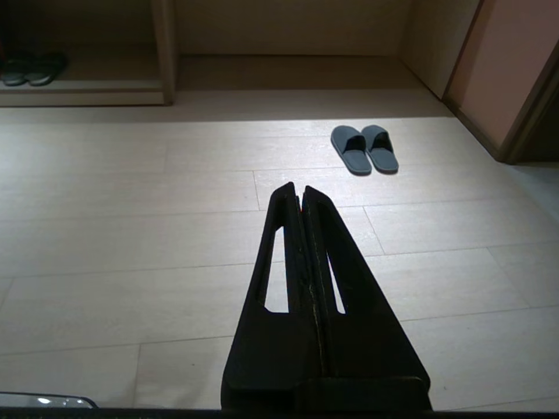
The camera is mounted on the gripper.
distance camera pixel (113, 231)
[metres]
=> 0.989 m.
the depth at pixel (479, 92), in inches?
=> 57.4 in.
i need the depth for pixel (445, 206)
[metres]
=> 1.173 m.
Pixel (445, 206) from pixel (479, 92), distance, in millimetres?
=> 588 mm.
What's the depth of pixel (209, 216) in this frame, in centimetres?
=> 106.6 cm.
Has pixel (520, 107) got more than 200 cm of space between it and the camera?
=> Nope.
